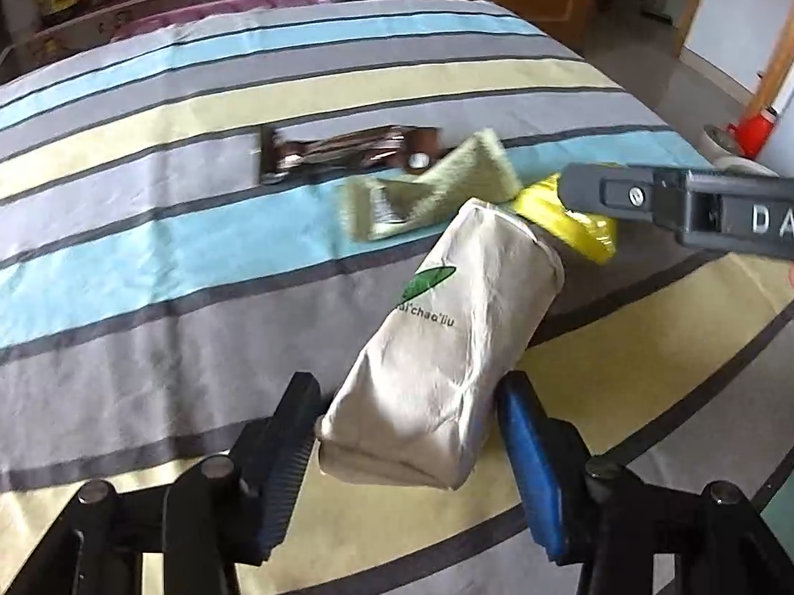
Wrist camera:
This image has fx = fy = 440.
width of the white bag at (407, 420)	31mm
